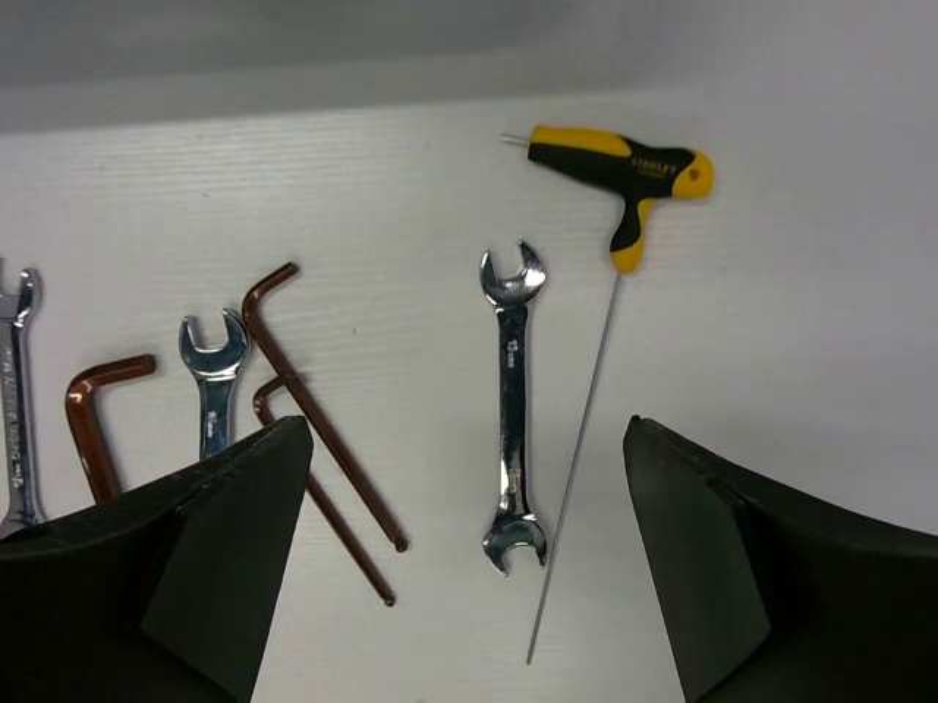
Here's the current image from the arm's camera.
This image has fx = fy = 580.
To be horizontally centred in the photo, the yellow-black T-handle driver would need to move left.
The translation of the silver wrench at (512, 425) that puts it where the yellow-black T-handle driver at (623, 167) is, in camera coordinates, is 4.3 cm right, 10.9 cm up and 3.3 cm back.
